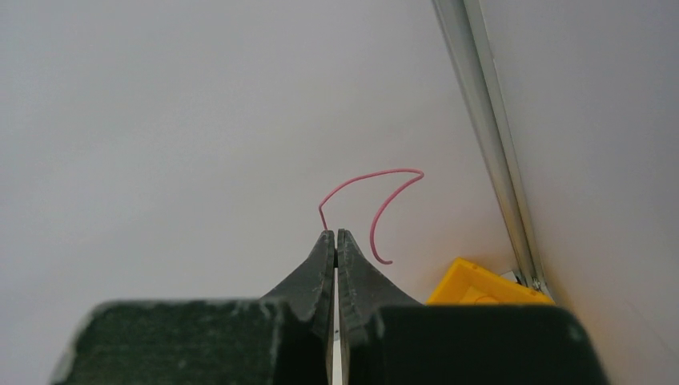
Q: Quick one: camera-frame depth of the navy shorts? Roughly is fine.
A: I'd need a view that shows the navy shorts, and this one doesn't.
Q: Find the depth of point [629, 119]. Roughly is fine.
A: I'd say 0.18 metres.
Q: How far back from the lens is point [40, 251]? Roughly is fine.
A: Approximately 0.48 metres.
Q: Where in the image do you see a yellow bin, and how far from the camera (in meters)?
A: [472, 289], 0.59 metres
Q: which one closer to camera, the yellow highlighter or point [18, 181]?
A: The camera can't see the yellow highlighter from here.
